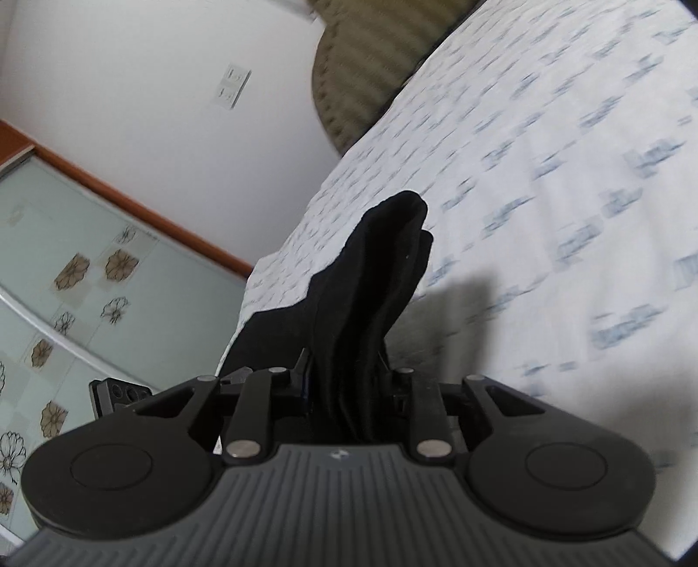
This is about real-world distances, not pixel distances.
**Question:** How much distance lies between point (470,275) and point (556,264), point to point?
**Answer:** 74 millimetres

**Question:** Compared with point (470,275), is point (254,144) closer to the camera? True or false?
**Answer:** false

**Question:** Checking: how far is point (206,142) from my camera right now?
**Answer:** 1275 millimetres

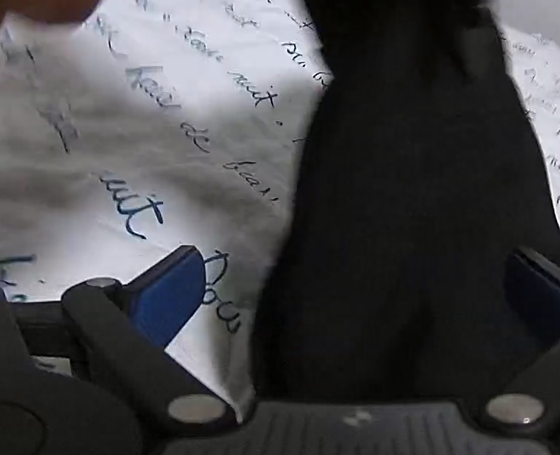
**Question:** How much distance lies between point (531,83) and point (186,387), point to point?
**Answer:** 587 millimetres

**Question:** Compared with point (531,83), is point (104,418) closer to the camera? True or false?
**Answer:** true

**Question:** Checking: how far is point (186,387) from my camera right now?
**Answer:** 69 millimetres

